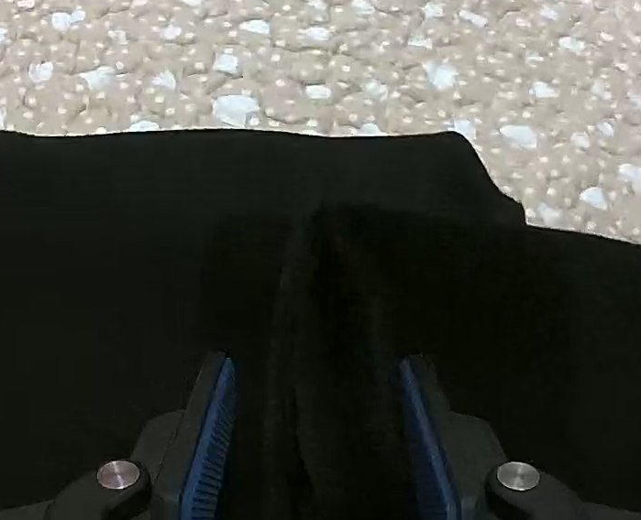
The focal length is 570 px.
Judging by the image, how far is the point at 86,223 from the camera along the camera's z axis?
0.144 m

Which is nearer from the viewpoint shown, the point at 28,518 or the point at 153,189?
the point at 28,518

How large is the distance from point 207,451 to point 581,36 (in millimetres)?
294

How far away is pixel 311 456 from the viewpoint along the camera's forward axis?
132 mm

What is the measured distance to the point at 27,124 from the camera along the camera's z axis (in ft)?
0.598

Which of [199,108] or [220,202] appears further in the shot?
[199,108]

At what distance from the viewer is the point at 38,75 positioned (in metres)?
0.197

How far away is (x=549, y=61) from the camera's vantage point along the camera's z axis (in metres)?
0.253

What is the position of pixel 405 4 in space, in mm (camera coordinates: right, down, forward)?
(43, -127, 258)

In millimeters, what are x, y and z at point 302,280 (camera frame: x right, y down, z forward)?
(-5, 5, 150)

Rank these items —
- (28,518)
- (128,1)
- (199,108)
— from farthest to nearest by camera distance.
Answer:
(128,1) → (199,108) → (28,518)

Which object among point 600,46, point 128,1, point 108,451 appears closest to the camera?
point 108,451

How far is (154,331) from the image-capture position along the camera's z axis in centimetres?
13.5

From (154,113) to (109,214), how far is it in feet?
0.205

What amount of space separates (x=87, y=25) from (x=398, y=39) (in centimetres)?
14.0

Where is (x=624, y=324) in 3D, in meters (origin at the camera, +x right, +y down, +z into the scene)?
(0.095, 0.021, 0.158)

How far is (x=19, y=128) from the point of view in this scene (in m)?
0.181

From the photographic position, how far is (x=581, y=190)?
0.204 metres

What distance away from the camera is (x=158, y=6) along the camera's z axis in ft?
0.757

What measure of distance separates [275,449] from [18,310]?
2.90 inches

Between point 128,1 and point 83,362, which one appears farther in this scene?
point 128,1

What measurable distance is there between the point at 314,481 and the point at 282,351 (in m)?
0.034

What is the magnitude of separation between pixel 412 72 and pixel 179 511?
202 millimetres
